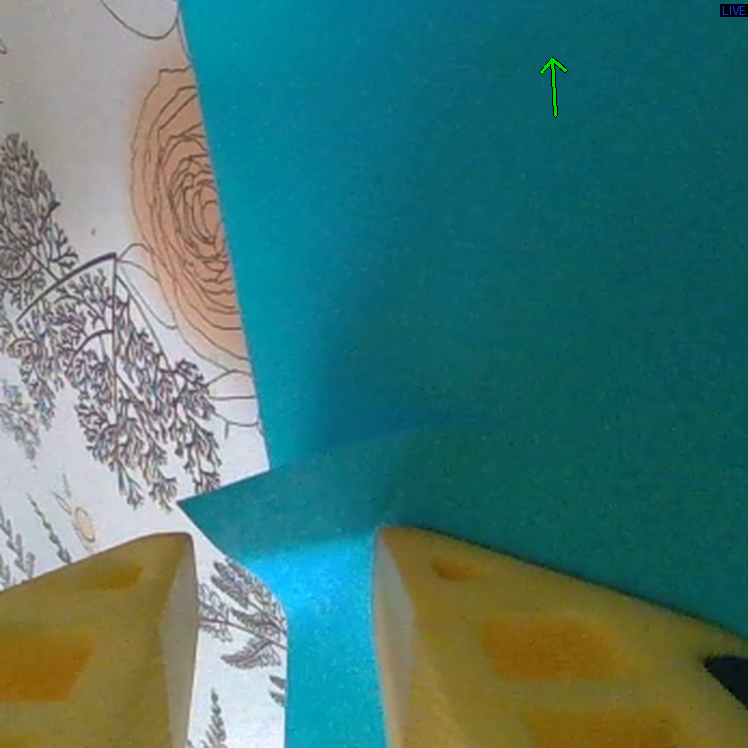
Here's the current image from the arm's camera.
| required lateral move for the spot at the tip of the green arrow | Right |
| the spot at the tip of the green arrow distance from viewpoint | 6.6 centimeters |
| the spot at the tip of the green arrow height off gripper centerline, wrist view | 5.8 centimeters up |
